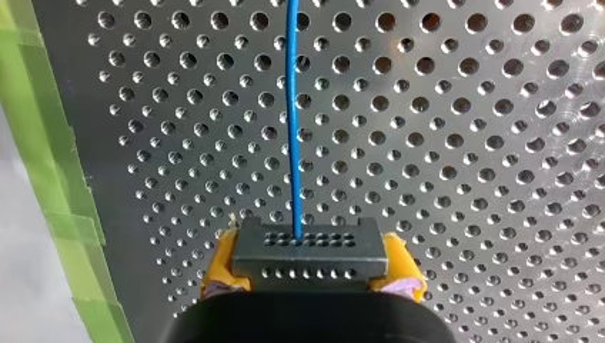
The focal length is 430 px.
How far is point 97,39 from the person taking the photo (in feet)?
0.75

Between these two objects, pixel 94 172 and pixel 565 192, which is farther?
pixel 94 172

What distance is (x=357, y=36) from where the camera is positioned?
206mm

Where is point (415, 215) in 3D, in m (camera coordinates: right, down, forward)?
(0.068, 0.019, 0.260)

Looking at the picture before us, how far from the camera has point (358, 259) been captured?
10.8 centimetres

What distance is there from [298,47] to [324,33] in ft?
0.05

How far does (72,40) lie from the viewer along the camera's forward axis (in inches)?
9.03

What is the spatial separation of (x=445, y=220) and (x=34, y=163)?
0.870ft

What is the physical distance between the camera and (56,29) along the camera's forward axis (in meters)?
0.23

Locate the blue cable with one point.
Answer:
(293, 107)

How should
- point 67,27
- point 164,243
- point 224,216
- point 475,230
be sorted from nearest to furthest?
1. point 67,27
2. point 475,230
3. point 224,216
4. point 164,243

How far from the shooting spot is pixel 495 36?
0.646 ft

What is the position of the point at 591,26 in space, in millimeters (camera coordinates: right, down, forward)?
(126, -69, 188)

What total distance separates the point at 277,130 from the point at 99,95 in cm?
10.4

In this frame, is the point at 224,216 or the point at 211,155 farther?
the point at 224,216

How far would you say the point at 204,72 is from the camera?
0.23m

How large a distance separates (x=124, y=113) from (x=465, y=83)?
18.8 centimetres

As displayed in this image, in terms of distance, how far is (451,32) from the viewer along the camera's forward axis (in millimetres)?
199

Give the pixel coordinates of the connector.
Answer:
[307,247]
